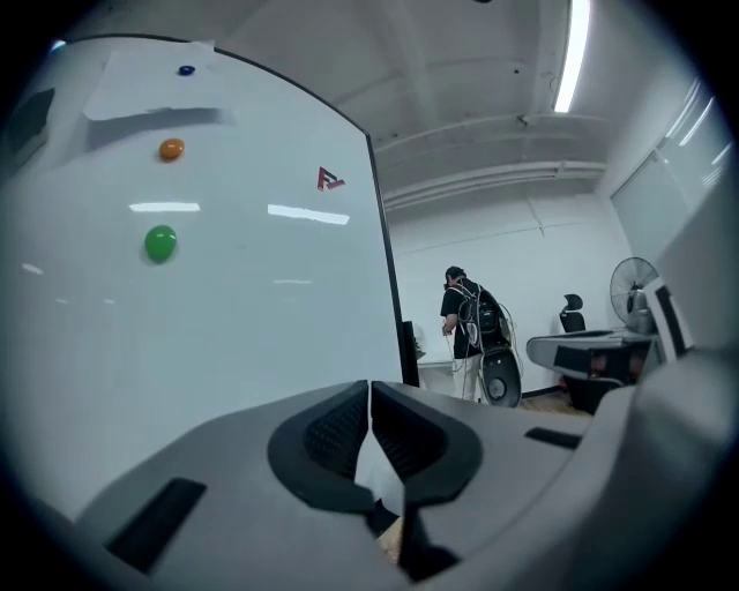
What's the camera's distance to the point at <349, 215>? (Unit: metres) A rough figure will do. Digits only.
0.30
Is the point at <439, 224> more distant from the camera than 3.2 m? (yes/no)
No
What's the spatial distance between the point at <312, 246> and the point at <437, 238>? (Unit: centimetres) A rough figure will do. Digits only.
260
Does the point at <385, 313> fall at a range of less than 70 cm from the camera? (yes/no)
Yes
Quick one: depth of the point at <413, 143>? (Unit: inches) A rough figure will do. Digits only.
80
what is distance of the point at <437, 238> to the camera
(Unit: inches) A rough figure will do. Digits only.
96
